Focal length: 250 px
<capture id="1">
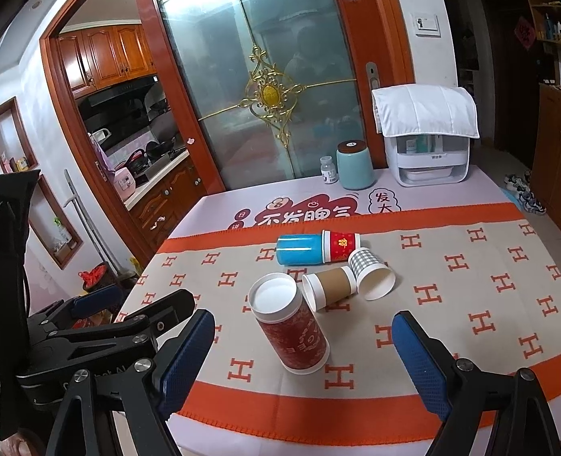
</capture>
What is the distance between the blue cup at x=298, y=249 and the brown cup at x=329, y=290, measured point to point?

13.4cm

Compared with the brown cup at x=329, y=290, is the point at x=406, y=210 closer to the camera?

no

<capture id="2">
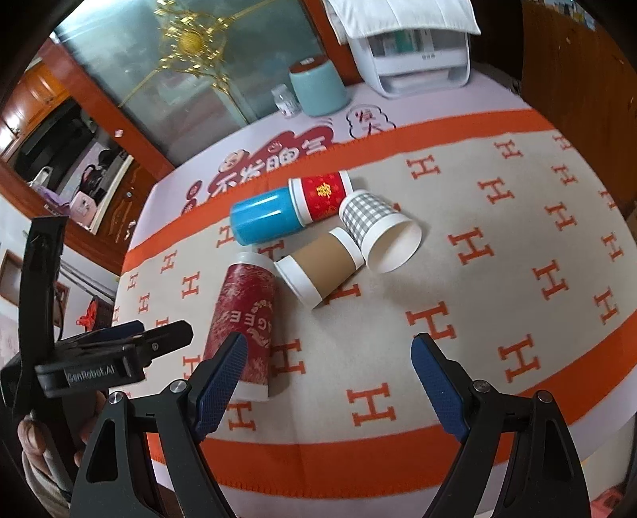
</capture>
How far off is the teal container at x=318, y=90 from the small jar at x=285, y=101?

11.4cm

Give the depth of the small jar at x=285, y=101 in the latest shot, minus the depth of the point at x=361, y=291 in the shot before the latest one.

7.8cm

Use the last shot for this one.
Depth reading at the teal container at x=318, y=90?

41.9cm

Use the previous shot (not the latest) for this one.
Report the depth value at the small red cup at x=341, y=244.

48.8cm

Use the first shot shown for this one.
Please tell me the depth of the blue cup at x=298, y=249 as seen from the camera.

51.8cm

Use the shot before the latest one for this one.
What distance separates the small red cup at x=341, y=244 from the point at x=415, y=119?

39.4cm

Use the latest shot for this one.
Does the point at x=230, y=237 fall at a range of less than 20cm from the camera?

no

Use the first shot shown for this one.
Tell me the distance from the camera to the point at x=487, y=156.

196.7cm

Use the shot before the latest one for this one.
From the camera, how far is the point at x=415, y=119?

53.1cm

